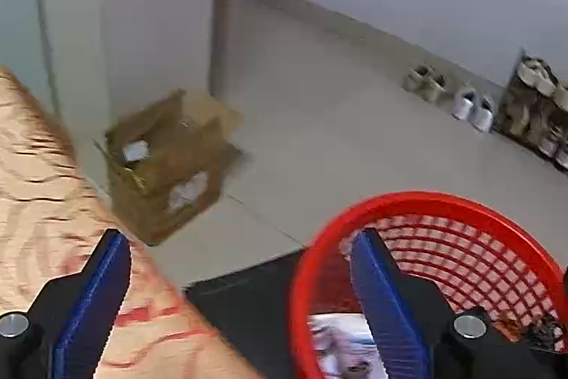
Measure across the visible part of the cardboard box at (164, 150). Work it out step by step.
Physical size ≈ 30.9 cm
Opposite edges: (135, 112), (208, 207)
Size in the image = √((208 − 135)² + (207 − 112)²) = 120 px
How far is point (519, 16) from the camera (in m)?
1.50
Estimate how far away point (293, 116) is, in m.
1.54
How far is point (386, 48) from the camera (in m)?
1.98
